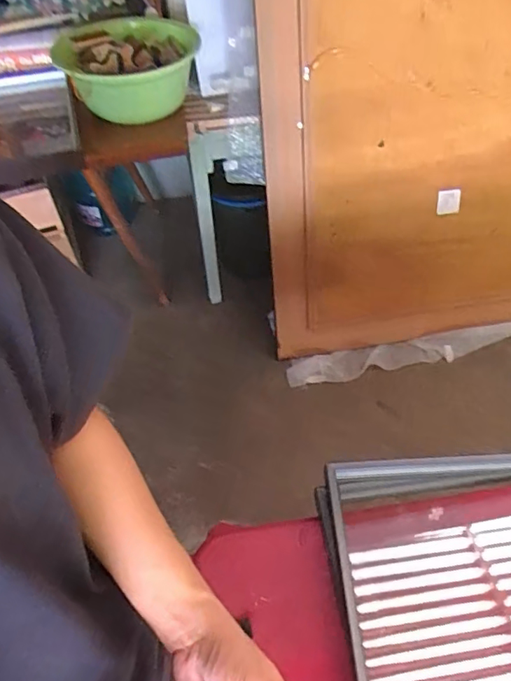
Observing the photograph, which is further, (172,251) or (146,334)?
(172,251)

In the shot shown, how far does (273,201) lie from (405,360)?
28.19 inches

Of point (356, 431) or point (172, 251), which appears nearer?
point (356, 431)

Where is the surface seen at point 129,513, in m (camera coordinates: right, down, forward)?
(-0.110, 0.151, 0.449)

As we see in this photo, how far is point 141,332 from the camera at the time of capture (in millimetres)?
1968

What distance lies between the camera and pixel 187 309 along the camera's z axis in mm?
2078

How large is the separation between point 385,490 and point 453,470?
4.13 inches

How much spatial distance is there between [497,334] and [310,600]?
146.4 cm

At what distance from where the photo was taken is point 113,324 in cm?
199.6

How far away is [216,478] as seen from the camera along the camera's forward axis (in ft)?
5.12

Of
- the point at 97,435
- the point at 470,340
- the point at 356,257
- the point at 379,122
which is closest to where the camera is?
the point at 97,435

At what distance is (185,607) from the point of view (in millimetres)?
427

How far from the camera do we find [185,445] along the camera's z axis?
5.382ft

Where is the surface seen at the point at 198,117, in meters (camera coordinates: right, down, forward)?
(-0.164, -0.642, 1.478)

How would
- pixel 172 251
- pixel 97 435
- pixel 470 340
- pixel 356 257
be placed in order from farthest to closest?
pixel 172 251, pixel 470 340, pixel 356 257, pixel 97 435

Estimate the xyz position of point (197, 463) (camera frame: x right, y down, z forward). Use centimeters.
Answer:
(-18.1, 38.0, 159.1)

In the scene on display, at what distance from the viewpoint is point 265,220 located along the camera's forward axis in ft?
5.68

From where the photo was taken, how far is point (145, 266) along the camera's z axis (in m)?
2.06

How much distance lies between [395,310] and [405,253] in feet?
0.61

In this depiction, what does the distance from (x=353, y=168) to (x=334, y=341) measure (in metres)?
0.56

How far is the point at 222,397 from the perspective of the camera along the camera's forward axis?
1760mm

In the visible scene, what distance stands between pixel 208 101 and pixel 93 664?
1468 mm

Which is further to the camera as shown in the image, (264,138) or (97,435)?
(264,138)
